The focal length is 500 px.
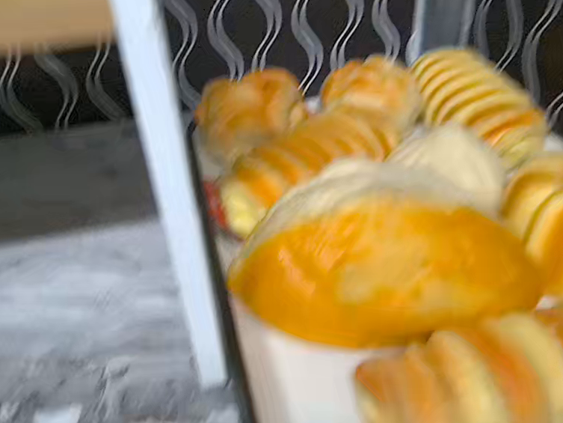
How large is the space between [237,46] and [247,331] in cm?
33.0

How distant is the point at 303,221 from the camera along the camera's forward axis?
0.757 ft

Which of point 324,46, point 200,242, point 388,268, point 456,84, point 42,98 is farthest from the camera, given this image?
point 324,46

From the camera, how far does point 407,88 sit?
1.302 ft

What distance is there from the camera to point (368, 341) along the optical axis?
22.9 centimetres

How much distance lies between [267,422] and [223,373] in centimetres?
3.1

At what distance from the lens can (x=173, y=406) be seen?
0.731 feet

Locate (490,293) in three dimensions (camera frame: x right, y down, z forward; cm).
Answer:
(9.3, 3.4, 22.6)

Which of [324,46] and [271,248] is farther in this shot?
[324,46]

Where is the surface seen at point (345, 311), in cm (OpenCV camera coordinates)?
(2.8, 4.2, 22.3)

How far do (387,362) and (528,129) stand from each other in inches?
8.37

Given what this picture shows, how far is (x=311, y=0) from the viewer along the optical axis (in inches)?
19.49

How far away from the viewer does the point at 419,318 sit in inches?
8.71

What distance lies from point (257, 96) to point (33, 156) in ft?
0.66

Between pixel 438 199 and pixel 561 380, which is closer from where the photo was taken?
pixel 561 380

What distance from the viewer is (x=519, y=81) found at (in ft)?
1.42

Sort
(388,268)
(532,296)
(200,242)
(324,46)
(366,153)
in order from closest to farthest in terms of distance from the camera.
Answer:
(200,242)
(388,268)
(532,296)
(366,153)
(324,46)

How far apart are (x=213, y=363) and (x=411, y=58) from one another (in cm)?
41.9

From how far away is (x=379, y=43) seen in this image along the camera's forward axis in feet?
1.74

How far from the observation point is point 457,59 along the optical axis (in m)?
0.42

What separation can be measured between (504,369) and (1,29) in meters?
0.20

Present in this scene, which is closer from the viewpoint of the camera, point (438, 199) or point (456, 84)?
point (438, 199)

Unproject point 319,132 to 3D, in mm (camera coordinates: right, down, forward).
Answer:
(24, -48, 335)
